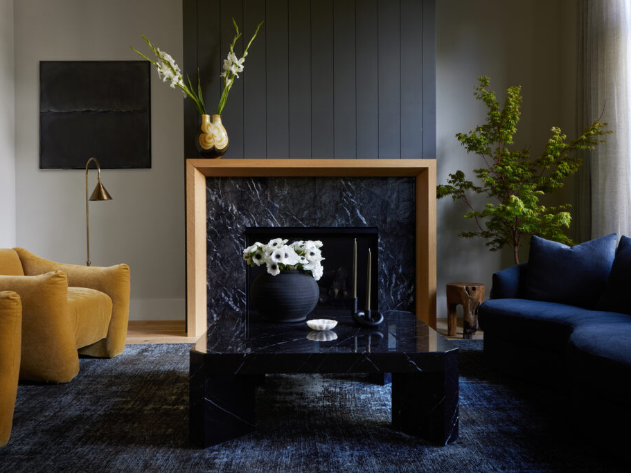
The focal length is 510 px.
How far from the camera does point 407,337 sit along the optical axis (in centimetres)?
207

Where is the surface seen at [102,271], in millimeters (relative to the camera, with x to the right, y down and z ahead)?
(-1322, 215, 3153)

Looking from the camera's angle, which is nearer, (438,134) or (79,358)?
(79,358)

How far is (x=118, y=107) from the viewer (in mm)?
4472

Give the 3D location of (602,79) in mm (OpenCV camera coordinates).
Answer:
(2074, -1130, 3714)

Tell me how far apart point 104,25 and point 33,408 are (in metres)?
3.52

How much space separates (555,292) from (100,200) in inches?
135

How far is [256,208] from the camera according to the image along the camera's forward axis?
3912 millimetres

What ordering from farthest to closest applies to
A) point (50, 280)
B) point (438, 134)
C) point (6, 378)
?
point (438, 134)
point (50, 280)
point (6, 378)

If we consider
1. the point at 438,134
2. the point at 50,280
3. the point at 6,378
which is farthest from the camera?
the point at 438,134

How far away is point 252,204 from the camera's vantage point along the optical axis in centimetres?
391

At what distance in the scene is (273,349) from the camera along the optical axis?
6.06ft

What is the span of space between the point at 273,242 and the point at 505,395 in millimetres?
1309

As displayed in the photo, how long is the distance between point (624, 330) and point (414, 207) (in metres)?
2.00

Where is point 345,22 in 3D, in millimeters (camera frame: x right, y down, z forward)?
(230, -1619, 3865)

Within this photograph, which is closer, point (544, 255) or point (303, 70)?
point (544, 255)

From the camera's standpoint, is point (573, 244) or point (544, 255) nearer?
point (544, 255)

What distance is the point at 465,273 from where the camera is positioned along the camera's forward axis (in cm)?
457

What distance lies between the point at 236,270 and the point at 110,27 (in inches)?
98.1

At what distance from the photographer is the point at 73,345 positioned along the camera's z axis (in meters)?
2.56

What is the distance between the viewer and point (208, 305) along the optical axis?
3918mm

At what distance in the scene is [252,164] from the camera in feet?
12.1

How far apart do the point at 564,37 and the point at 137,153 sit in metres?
3.87
